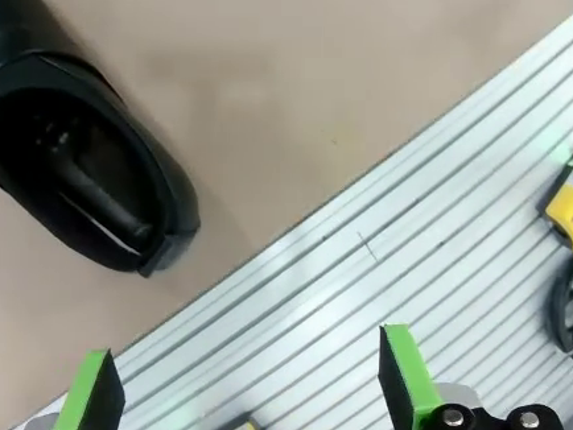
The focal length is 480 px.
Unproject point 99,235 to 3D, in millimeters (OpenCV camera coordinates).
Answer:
(-99, 11, 241)

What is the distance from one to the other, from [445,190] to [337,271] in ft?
0.477

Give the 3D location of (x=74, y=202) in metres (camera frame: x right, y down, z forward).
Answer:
(-0.118, -0.007, 0.251)

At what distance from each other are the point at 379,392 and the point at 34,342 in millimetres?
399

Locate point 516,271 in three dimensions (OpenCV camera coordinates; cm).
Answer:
(28.7, 6.9, 54.7)

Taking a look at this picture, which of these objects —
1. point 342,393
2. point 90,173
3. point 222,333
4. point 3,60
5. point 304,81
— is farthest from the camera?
point 342,393

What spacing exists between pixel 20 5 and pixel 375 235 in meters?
0.389

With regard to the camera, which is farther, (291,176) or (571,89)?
(571,89)

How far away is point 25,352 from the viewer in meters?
0.305

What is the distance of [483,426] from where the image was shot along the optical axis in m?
0.097

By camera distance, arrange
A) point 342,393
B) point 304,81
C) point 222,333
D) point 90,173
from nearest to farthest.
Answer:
point 90,173, point 304,81, point 222,333, point 342,393

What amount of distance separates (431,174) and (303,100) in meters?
0.233

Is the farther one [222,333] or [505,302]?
[505,302]

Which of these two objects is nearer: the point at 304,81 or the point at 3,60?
the point at 3,60

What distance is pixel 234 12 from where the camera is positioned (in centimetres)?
28.4

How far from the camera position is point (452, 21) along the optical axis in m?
0.316

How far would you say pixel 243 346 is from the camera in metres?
0.492

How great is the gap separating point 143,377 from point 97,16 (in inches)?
14.58

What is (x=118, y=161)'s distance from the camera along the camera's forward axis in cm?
26.0

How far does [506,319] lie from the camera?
563 millimetres

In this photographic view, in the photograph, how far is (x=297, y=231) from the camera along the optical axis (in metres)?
0.473

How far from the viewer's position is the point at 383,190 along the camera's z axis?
1.582 ft
